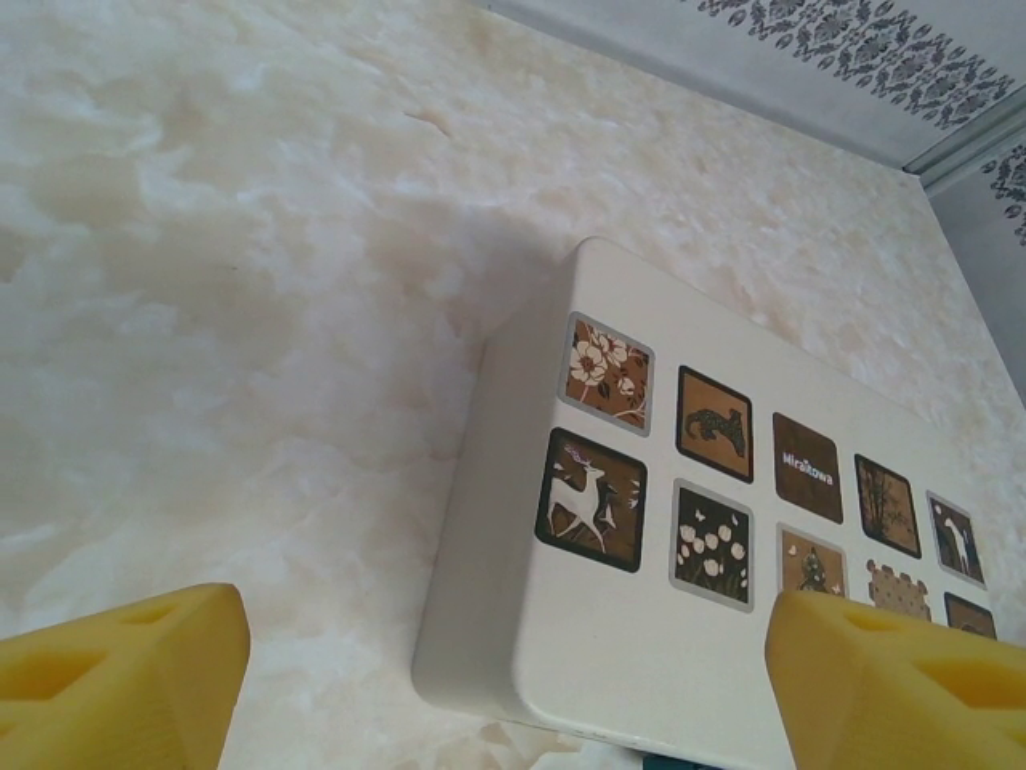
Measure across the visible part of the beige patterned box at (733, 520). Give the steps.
Real span ≈ 25.2 cm
Edge pixels: (460, 457), (985, 579)
Span in the image = √((985 − 460)² + (579 − 457)²) = 539 px
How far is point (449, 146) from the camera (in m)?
0.355
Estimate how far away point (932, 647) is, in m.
0.072
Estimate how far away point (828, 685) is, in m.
0.078
